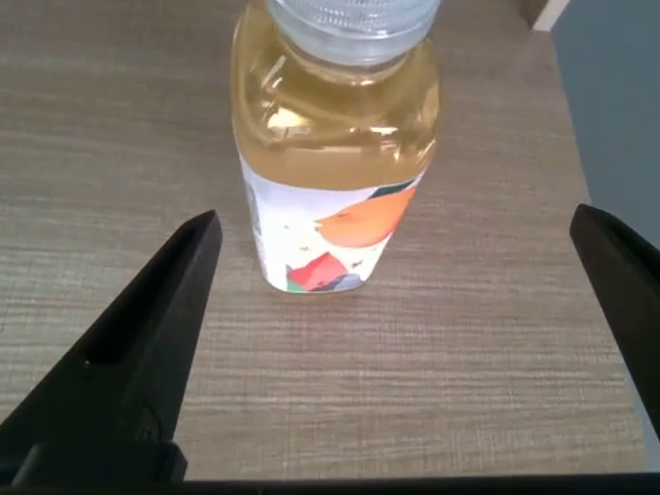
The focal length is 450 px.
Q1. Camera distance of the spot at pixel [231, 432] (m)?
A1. 0.213 m.

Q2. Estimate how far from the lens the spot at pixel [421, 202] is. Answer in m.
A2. 0.272 m.

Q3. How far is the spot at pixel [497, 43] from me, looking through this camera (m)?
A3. 0.332 m.

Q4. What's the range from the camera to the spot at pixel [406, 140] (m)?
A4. 0.119 m.

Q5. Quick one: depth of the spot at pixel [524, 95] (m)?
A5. 0.316 m.

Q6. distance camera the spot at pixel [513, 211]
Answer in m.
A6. 0.276 m.

